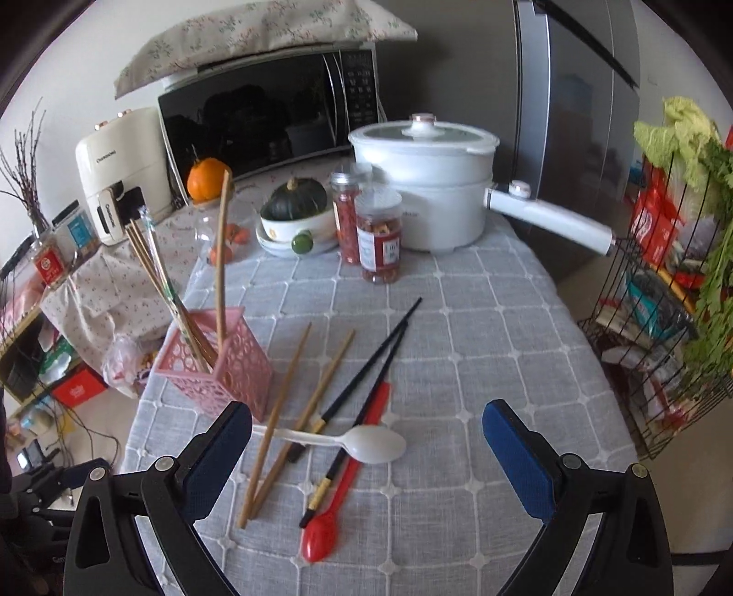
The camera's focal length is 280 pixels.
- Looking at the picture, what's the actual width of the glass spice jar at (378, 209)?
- 5.4 cm
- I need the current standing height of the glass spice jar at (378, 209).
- 11.7 cm
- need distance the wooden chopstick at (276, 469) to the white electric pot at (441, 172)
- 38.3 cm
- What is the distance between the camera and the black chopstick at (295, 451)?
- 23.6 cm
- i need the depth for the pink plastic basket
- 23.5 cm
